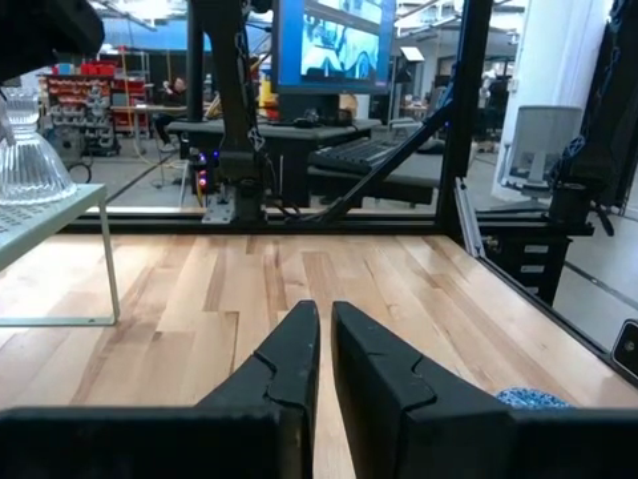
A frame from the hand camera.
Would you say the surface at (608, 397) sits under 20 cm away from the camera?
no

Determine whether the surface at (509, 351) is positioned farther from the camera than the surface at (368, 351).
yes

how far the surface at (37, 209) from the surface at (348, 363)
roughly 30.9 cm

